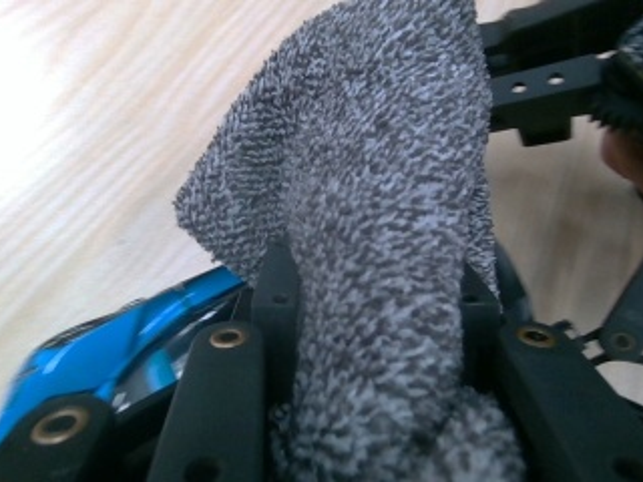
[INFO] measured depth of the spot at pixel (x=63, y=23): 20.5 cm
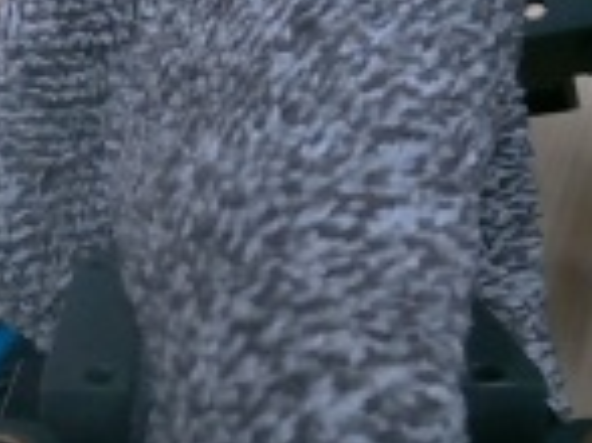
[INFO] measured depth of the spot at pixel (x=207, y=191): 7.4 cm
